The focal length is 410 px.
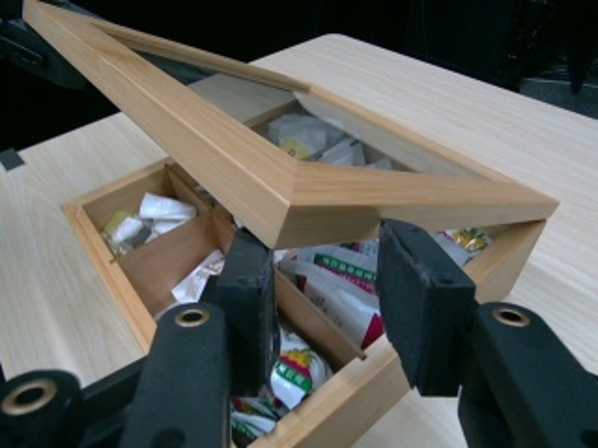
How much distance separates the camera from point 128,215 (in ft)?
0.999

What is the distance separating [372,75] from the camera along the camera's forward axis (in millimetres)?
574

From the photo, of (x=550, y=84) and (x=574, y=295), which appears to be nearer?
(x=574, y=295)

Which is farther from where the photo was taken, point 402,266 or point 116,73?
point 116,73

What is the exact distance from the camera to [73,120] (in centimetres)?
103.7

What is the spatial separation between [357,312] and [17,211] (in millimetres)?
364

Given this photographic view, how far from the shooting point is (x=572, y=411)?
0.159 feet

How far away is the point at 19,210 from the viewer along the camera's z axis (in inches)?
15.63

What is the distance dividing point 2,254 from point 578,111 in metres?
1.967

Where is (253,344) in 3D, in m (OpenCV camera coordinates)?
(-0.008, 0.021, 0.071)

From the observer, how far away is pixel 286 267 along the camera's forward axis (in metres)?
0.233

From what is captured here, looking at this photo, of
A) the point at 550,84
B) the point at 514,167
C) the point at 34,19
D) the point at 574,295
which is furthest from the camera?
the point at 550,84

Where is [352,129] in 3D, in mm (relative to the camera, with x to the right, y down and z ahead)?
(43, -76, 328)

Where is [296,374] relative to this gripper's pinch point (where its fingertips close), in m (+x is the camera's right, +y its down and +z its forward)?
(-0.008, 0.059, 0.070)

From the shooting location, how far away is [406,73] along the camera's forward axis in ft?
1.876

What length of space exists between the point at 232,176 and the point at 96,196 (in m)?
0.235

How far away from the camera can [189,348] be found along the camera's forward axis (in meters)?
0.060

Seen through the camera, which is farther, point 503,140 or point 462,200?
point 503,140

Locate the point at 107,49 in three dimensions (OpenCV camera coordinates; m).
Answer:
(-0.088, -0.080, 0.183)

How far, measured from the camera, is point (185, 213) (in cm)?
28.6

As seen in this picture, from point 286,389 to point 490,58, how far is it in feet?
6.026

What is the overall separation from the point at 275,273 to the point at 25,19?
0.671ft

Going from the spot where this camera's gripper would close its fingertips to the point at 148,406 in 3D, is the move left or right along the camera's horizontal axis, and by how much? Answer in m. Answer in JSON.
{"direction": "left", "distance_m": 0.025}

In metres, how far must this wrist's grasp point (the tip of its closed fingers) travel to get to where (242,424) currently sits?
0.103

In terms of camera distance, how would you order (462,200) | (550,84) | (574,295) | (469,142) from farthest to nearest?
(550,84), (469,142), (574,295), (462,200)

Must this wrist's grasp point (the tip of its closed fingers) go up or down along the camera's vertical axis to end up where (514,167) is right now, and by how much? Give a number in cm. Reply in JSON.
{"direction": "up", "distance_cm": 6.5}

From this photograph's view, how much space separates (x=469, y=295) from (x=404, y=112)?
0.458 m
